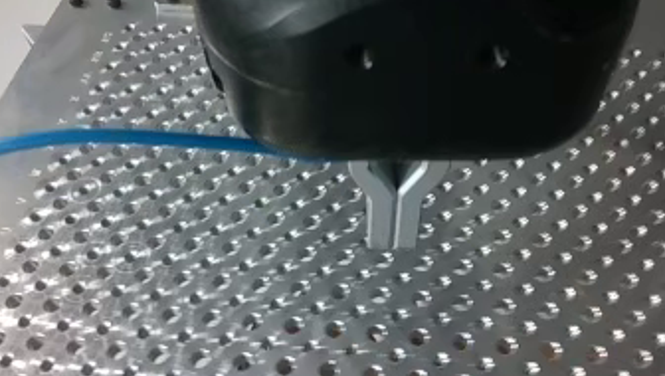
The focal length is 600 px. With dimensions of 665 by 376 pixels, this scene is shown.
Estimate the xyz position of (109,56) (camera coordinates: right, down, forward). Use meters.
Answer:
(-0.150, -0.089, 0.412)

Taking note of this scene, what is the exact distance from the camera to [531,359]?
0.273 m

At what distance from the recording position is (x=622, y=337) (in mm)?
277

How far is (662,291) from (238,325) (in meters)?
0.206

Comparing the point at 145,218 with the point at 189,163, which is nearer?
the point at 145,218

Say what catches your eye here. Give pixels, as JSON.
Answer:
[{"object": "cable", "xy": [119, 135]}]

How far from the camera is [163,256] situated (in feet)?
1.033

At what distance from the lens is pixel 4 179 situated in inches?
13.83

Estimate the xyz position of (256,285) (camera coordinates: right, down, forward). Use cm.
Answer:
(-3.8, 5.0, 30.4)

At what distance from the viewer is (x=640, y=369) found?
26.8 centimetres

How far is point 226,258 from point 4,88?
0.774ft

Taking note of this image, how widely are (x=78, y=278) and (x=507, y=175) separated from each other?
235mm

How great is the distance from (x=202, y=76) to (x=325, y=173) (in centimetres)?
11.7

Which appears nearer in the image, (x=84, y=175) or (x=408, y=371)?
(x=408, y=371)

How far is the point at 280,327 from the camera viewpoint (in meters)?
0.288

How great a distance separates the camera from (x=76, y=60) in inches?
16.20

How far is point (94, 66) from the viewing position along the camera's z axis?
407 mm
